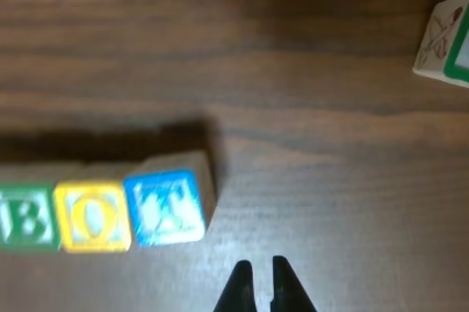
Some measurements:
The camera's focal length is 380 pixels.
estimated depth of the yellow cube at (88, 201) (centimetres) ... 15.5
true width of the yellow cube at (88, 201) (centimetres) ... 3.0
